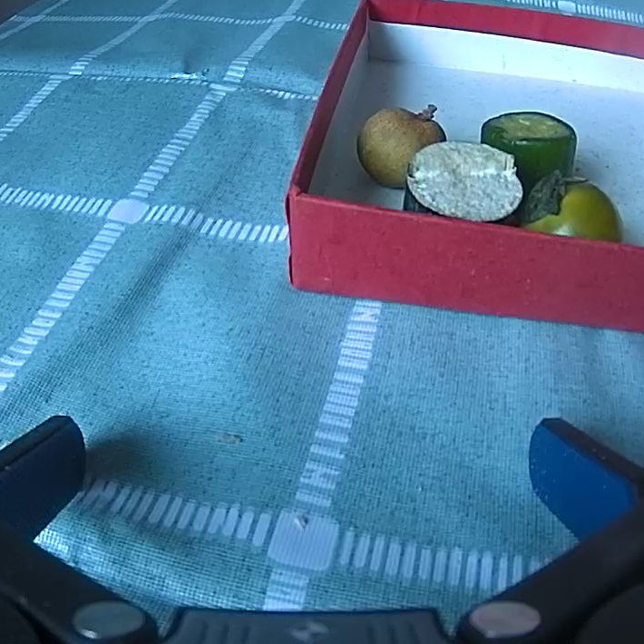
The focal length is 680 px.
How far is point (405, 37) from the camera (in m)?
0.326
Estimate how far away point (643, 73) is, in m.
0.309
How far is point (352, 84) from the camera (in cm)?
28.5
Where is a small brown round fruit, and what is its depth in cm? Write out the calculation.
Position in the image: (390, 135)
Endpoints: (367, 173), (422, 110)
Span in the image = sqrt((422 - 367)^2 + (173 - 110)^2) = 84 px
Physical span ≈ 3.0 cm
Distance = focal length * physical span / span in the image = 680 * 3.0 / 84 = 24.3 cm
